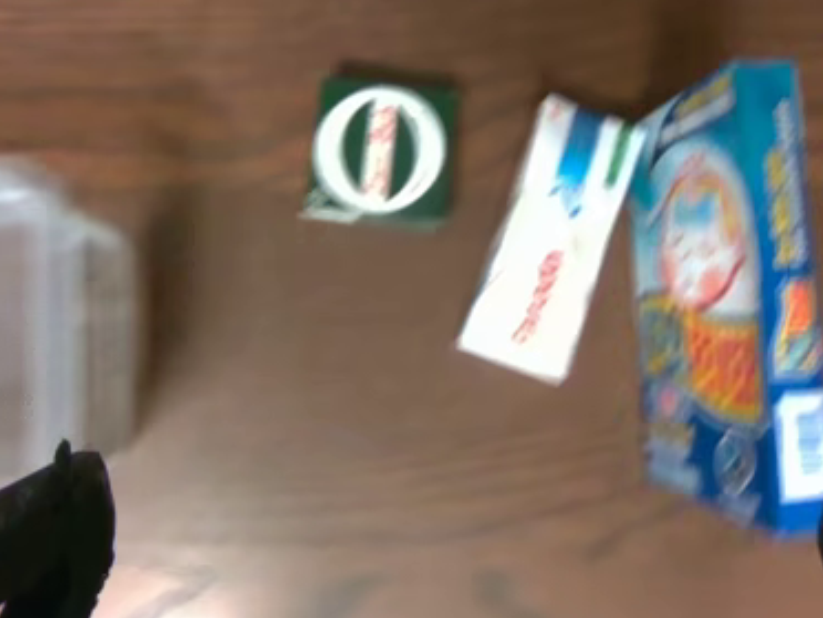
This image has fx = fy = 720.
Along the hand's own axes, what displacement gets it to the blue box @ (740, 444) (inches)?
right 4.0 in; down 4.1 in; forward 5.5 in

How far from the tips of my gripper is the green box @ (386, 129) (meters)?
0.250 m

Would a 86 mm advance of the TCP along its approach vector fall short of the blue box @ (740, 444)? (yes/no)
yes

